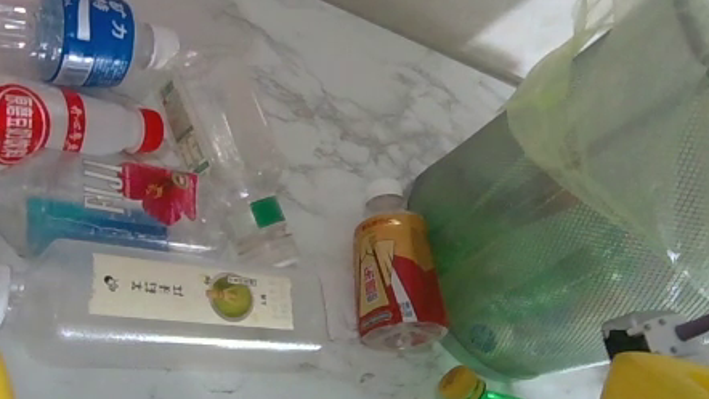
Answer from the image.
Q1. Treating the picture as a map oriented with south at the top, which is further south: the blue label seen at (x=71, y=39) or the red label seen at (x=18, y=124)?
[A] the blue label
[B] the red label
A1. A

Q2. To help someone find the red label seen at (x=18, y=124), should I tell them to look right of the white label seen at (x=148, y=303) in the image?
[A] yes
[B] no
A2. B

Q3. For the white label seen at (x=148, y=303) to come late in a sideways sweep across the picture, which side should the sweep start on, left or right?
[A] right
[B] left
A3. A

Q4. If the image were mistakenly rotated 180 degrees, which side of centre would the blue label seen at (x=71, y=39) land on, right or left?
[A] left
[B] right
A4. B

Q5. If a waterline drawn on the image rose steadily from its bottom edge, which of the white label seen at (x=148, y=303) or the blue label seen at (x=71, y=39) would it reach last?
[A] the white label
[B] the blue label
A5. B

